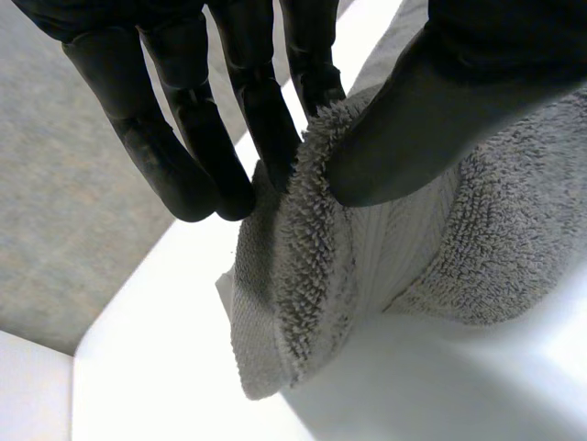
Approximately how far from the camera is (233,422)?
344mm

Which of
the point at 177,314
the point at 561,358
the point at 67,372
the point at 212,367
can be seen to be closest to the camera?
the point at 561,358

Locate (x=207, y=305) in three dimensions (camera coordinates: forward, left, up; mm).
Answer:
(476, 115, -108)

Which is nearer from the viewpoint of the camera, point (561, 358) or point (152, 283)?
point (561, 358)

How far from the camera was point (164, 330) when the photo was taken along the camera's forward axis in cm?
50.5

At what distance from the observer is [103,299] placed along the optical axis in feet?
2.188

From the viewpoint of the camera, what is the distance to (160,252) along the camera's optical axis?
656 mm

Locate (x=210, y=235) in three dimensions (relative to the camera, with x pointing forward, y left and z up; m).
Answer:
(0.575, 0.134, -0.019)

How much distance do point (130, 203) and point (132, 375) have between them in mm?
300

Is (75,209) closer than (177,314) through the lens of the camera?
No

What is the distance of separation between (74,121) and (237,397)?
1.633 feet

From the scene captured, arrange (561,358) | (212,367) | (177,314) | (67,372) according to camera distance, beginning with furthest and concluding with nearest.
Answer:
(67,372), (177,314), (212,367), (561,358)

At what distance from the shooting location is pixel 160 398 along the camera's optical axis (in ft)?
1.401

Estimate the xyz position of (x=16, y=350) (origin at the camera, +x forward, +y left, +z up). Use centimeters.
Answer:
(57.3, 44.7, -20.4)

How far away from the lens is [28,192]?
56.9 cm

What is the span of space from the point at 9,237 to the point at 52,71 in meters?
0.270

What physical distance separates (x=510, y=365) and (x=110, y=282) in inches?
25.52

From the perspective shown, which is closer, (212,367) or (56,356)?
(212,367)

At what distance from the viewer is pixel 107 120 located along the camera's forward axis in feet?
1.959

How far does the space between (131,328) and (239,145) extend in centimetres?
37.6

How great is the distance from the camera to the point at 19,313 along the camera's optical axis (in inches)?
23.82

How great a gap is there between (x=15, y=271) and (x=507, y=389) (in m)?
0.695

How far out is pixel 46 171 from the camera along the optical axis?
0.572 meters
